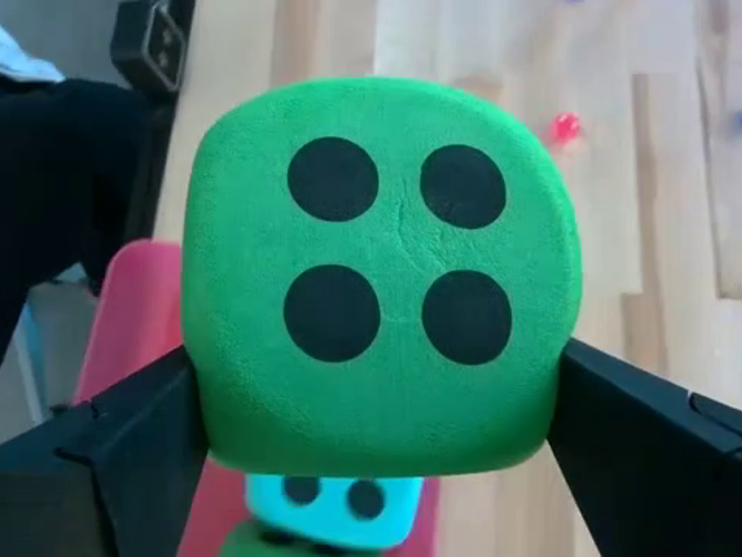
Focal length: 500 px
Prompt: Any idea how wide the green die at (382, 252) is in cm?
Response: 7.3 cm

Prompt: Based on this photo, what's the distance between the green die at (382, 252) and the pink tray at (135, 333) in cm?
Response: 24.0 cm

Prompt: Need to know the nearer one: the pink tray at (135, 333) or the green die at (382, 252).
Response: the green die

